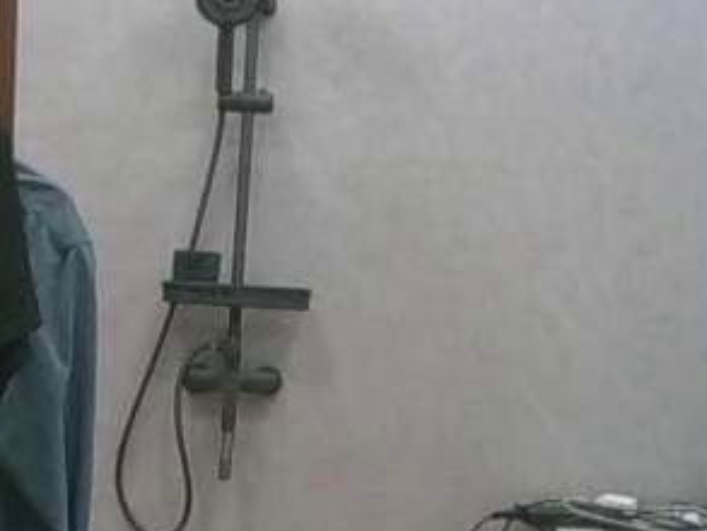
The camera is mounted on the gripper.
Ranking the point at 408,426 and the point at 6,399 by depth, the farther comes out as the point at 408,426.
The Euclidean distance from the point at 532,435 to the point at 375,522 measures 0.35 meters.
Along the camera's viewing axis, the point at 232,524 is 1.85 meters out.
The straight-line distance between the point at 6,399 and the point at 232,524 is 1.06 meters.
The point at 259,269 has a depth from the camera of 1.88 meters.
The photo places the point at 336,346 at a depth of 1.89 meters.
